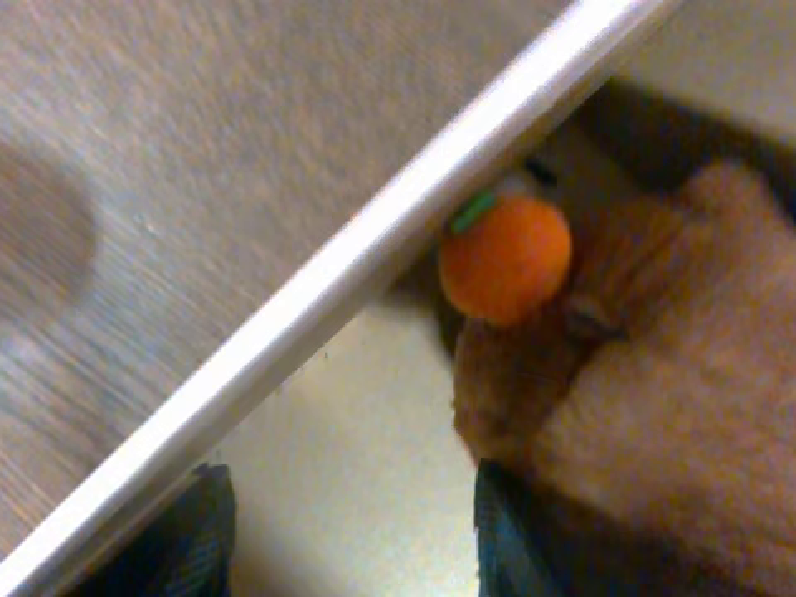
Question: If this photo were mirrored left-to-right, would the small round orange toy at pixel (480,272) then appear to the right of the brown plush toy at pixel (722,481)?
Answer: yes

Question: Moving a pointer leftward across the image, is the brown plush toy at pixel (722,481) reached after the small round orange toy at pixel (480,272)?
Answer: no

